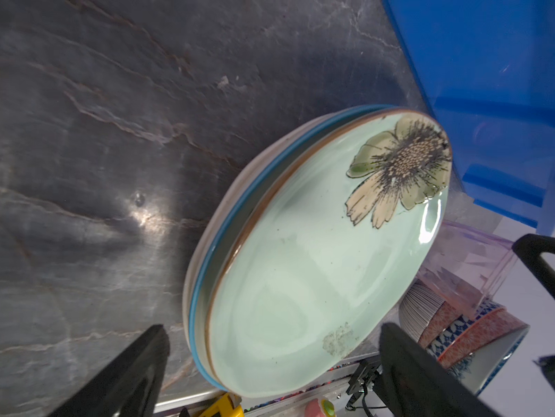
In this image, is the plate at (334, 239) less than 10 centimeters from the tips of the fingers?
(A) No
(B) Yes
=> B
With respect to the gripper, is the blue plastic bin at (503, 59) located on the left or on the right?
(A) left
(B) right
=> B
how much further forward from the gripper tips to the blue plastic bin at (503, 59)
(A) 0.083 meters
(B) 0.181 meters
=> A
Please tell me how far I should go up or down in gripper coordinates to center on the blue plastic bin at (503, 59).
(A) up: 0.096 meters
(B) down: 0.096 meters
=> A
